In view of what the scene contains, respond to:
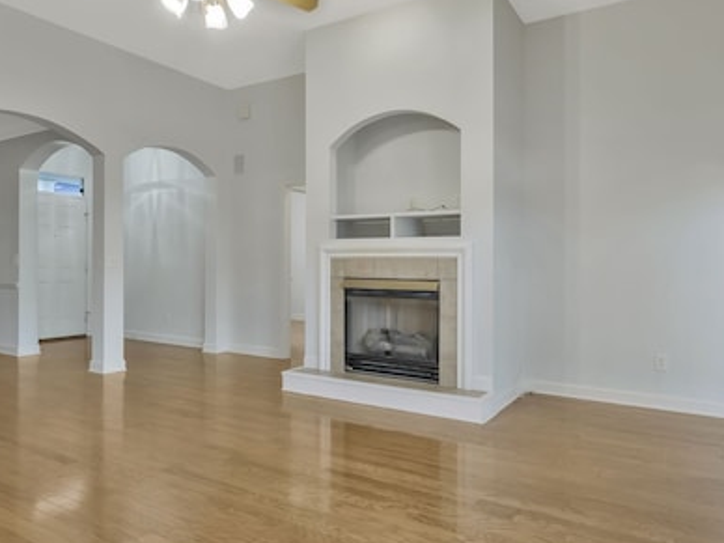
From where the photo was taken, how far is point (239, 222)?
7.07m

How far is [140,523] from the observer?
255 cm

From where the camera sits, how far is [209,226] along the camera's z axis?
23.2ft

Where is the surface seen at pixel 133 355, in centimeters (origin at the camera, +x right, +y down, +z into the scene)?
(-280, 102, 694)

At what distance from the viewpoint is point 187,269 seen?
304 inches

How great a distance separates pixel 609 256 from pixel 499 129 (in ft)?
4.70

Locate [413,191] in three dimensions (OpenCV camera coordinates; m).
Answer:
(0.48, -0.76, 5.18)

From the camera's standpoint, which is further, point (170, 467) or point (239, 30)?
point (239, 30)

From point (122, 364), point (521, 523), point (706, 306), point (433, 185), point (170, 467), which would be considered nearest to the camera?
point (521, 523)

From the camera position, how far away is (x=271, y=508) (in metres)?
2.70

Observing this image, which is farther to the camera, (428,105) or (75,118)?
(75,118)

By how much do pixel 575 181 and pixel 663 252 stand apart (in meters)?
0.91

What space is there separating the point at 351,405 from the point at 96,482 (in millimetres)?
2039

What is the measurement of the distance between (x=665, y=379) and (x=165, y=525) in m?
3.85

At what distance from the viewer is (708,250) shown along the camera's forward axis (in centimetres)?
428

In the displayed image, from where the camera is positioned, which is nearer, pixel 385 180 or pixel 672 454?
pixel 672 454

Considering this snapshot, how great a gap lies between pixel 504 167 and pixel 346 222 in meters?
1.62

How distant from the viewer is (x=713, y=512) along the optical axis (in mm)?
2673

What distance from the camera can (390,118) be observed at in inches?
207

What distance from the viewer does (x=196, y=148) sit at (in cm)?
666

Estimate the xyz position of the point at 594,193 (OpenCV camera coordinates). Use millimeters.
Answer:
(1981, -674, 4717)

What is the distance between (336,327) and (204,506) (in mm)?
2465

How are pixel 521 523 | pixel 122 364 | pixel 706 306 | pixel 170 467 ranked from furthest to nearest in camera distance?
pixel 122 364 → pixel 706 306 → pixel 170 467 → pixel 521 523
